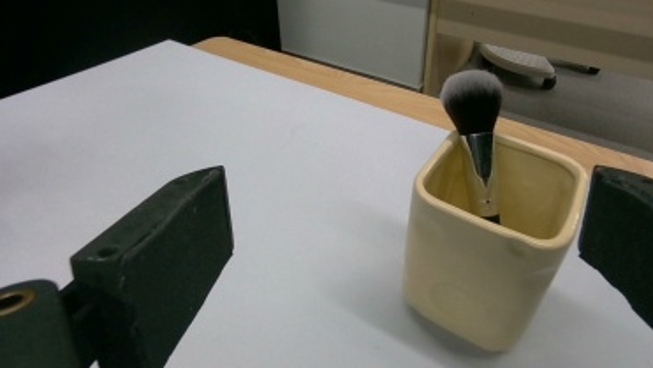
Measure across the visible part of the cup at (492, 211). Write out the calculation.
True size ≈ 12.5 cm
Opposite edges: (434, 323), (528, 143)
Apparent size = √((528 - 434)² + (323 - 143)²) = 203 px
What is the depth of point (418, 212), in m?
0.20
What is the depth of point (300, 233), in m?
0.31
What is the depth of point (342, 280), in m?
0.28
